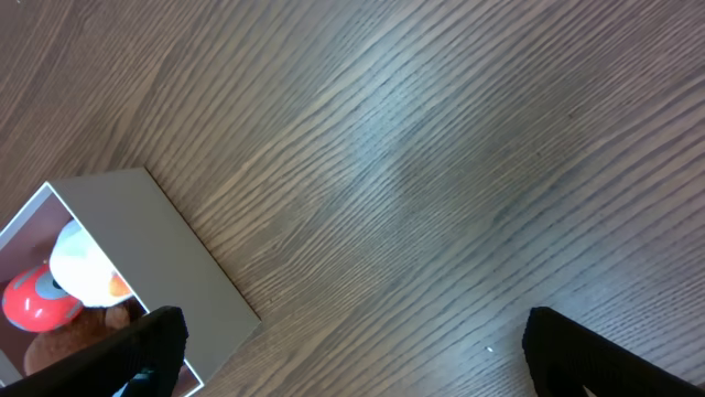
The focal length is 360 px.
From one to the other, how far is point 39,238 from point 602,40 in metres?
0.49

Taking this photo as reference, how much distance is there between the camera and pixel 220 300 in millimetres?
323

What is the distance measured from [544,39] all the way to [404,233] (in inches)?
6.84

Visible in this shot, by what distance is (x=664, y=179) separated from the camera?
9.68 inches

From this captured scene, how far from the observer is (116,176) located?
0.31 meters

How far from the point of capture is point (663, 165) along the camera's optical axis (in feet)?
0.80

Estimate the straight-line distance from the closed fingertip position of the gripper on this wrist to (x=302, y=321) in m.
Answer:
0.26

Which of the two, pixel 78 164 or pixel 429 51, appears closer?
pixel 429 51

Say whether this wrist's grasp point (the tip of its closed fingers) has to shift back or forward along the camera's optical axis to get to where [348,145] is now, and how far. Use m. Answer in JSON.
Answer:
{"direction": "forward", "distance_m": 0.200}

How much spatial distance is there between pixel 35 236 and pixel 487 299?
0.40 metres

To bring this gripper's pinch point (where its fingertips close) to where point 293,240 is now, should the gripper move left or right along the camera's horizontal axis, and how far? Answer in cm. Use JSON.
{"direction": "left", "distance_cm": 5.0}

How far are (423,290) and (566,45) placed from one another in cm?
21.2

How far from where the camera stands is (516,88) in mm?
257

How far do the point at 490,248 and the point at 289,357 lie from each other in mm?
219

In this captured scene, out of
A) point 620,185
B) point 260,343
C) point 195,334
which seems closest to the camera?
point 620,185

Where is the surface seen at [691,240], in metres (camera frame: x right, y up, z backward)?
(0.241, -0.031, -0.250)

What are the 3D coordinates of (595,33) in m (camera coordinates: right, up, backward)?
(0.166, 0.110, -0.239)

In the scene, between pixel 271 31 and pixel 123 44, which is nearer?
pixel 271 31

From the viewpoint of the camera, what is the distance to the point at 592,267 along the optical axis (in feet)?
0.88

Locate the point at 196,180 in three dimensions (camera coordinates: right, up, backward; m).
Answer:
(-0.144, 0.015, -0.336)

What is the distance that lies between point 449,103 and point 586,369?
22.8cm

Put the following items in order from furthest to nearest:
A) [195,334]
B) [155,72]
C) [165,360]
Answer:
[155,72] → [195,334] → [165,360]

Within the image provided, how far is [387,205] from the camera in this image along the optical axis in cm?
29.7

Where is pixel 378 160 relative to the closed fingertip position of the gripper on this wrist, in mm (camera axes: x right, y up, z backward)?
(24, 64, -196)

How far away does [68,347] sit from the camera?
1.044ft

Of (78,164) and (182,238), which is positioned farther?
(78,164)

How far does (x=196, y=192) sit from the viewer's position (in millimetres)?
338
